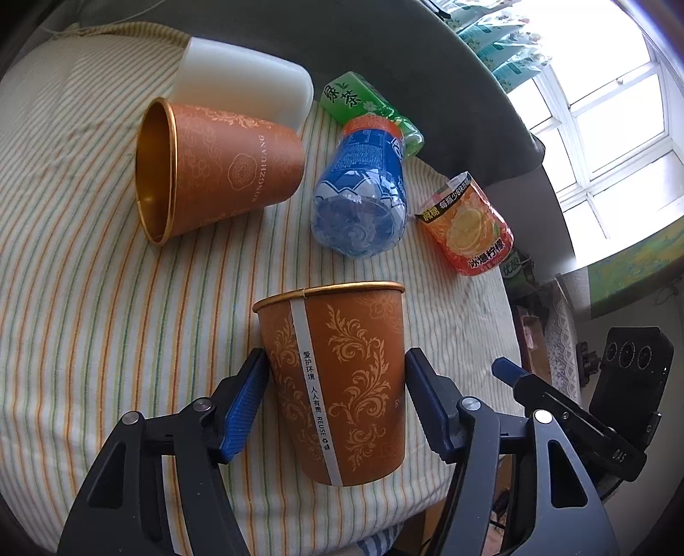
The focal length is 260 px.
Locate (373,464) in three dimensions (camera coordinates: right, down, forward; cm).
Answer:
(1.5, 7.3, 8.8)

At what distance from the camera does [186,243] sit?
0.421 feet

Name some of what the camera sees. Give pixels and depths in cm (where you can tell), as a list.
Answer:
- blue bottle (364,193): 14.2 cm
- orange paper cup (342,377): 8.8 cm
- green bottle (364,103): 22.6 cm
- orange bottle (470,231): 23.9 cm
- white cup (244,81): 11.4 cm
- cloth (86,300)

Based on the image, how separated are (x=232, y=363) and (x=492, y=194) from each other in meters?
0.583

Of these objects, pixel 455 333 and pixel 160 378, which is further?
pixel 455 333

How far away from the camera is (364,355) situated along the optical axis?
3.54 inches

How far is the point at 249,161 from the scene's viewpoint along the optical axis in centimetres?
10.6

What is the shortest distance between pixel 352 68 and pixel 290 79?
0.685 feet

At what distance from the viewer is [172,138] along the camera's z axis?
0.231 ft

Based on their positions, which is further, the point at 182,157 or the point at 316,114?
the point at 316,114

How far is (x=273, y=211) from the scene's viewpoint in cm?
17.2

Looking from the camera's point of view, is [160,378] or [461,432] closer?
[461,432]

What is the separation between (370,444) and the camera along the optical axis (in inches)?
3.49

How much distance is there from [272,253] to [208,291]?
0.048 meters

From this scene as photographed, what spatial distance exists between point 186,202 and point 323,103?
0.791ft

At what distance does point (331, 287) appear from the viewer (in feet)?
0.291

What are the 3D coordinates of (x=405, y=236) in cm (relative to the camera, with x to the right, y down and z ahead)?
(6.9, -4.9, 25.6)

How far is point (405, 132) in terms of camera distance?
8.72 inches
